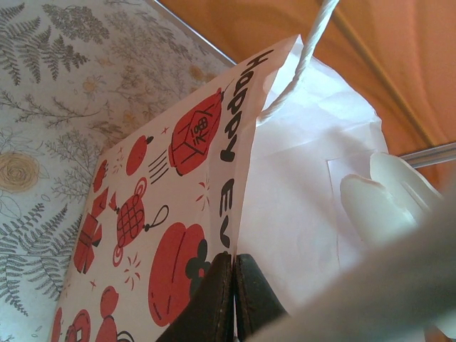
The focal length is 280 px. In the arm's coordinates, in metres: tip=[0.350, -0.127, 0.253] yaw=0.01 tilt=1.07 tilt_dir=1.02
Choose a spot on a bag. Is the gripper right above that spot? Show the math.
Bag: at (167, 201)
Spot straight below the gripper: (52, 275)
Offset right in the image: about 0.014 m
Offset up in the image: about 0.040 m
Image right, in the arm's axes = (cos(yaw), sin(yaw)) = (cos(0.01), sin(0.01)) = (1.000, 0.010)
Image up, in the arm's axes = (-sin(yaw), cos(yaw)) = (-0.010, 1.000)
Move = offset right * image right + offset up * image up = 0.014 * (1.000, 0.010) + 0.040 * (-0.010, 1.000) = (0.014, 0.040) m
New position = tip + move = (0.350, -0.127) + (0.014, 0.040) = (0.364, -0.087) m
Distance to move = sqrt(0.014^2 + 0.040^2) = 0.042 m
Lined up (within 0.02 m)? 0.042 >= 0.02, so no
